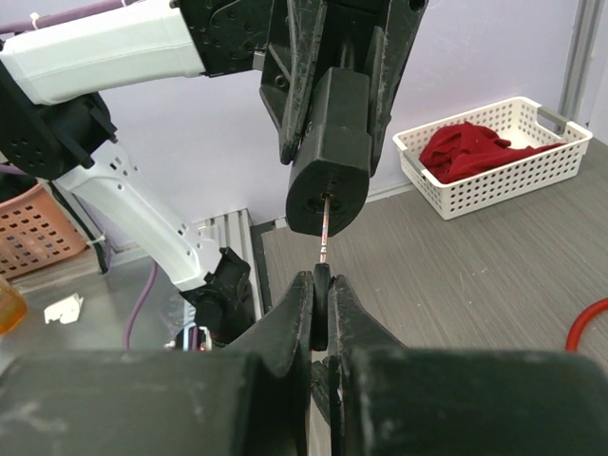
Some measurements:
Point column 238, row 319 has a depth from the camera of 589 millimetres.
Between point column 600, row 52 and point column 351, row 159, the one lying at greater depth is point column 600, row 52.
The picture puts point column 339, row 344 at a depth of 82 millimetres.
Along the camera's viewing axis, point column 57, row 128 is 395 millimetres out.
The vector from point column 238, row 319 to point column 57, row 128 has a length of 326 millimetres.
